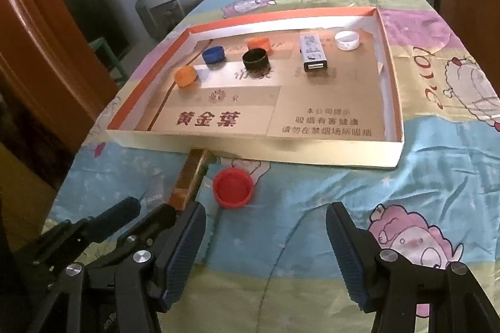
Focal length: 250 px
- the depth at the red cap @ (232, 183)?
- Approximately 7.4 in.
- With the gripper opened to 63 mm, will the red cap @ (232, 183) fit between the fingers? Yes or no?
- Yes.
